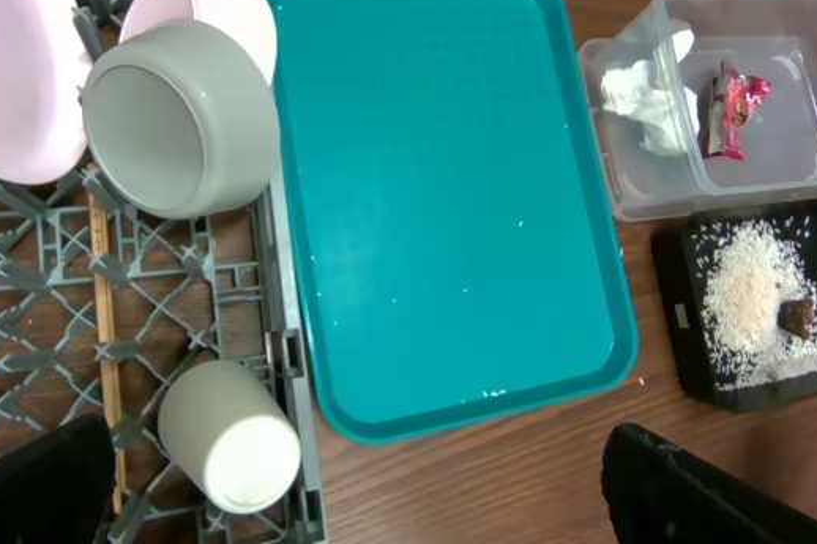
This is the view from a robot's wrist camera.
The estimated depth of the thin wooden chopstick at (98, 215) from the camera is 358 mm.
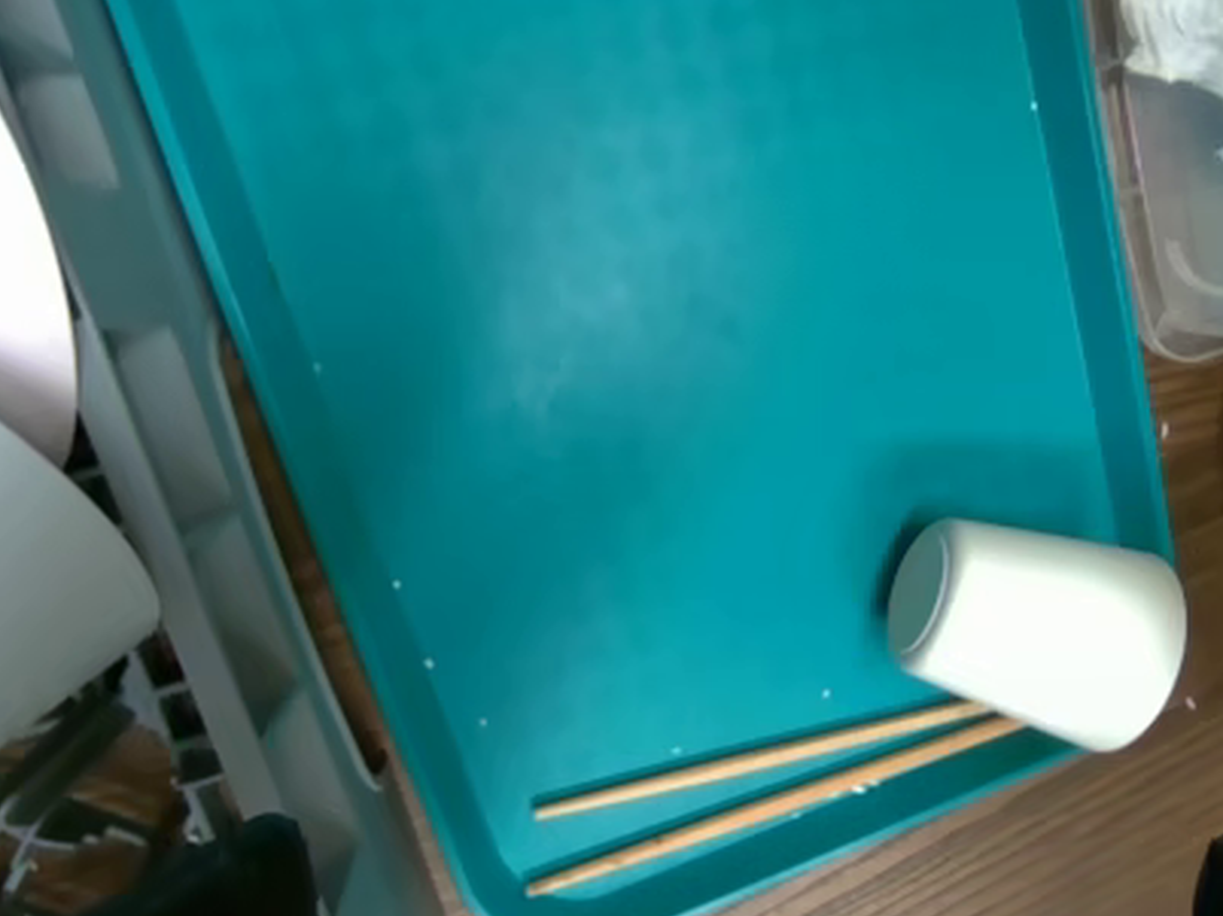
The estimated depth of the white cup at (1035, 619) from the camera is 334 mm.
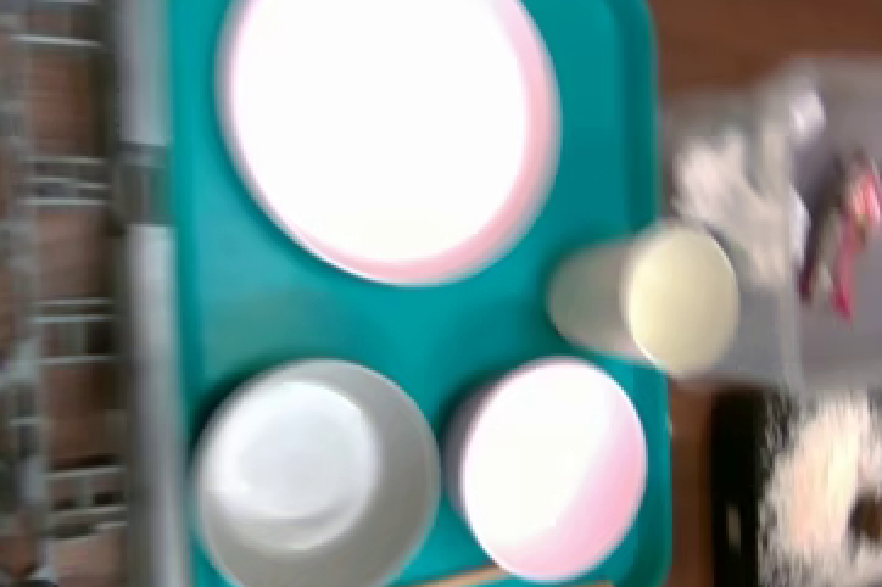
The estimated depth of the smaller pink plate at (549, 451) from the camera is 467 mm.
